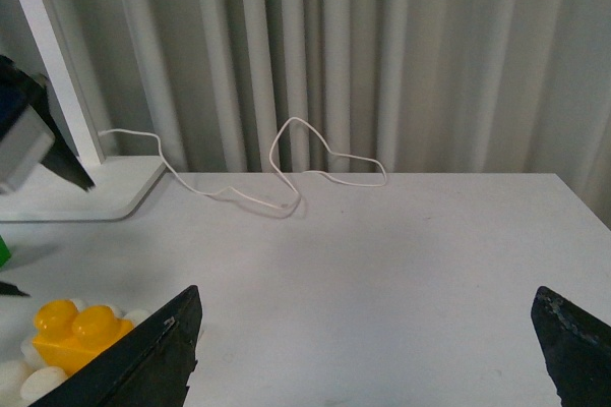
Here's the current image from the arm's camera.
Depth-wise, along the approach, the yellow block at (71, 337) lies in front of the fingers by 0.121 metres.
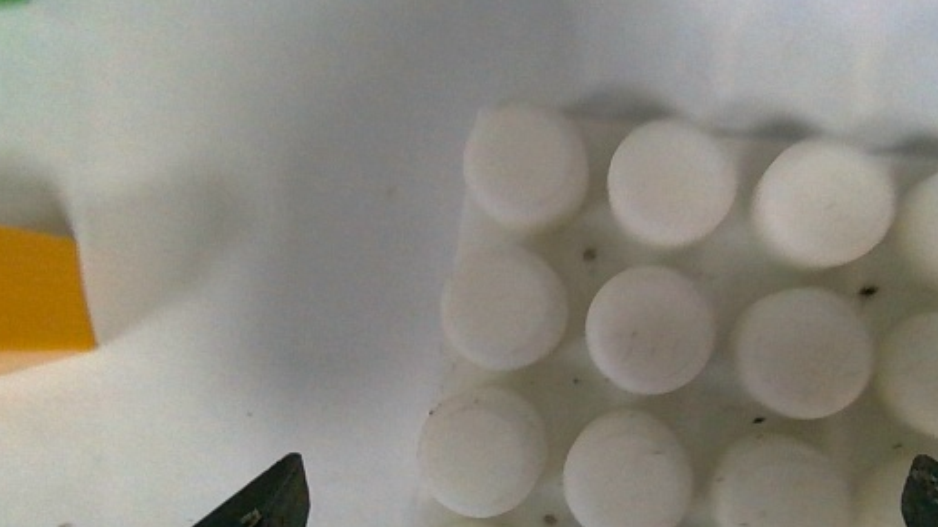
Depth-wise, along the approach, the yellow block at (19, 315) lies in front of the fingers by 0.067 metres.
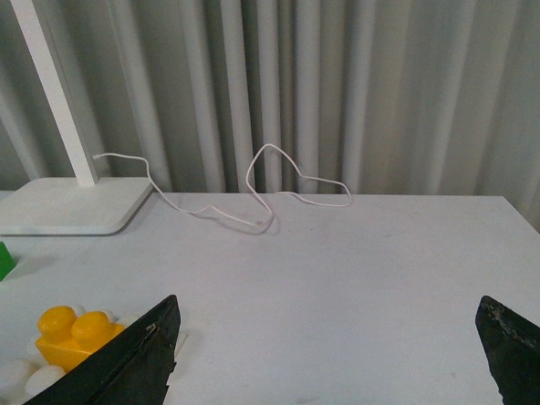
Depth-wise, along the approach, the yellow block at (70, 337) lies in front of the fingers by 0.125 metres.
